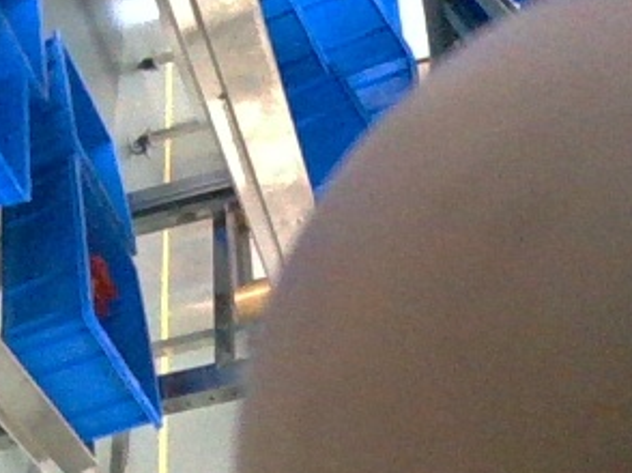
[INFO] less depth (pixel 216,76 vs pixel 321,381): pixel 321,381
[INFO] pixel 44,396 camera range (inches): 59
[INFO] pixel 536,52 distance from pixel 321,381 (inches): 1
[INFO] real distance pixel 360,222 to pixel 600,3 (inches): 1
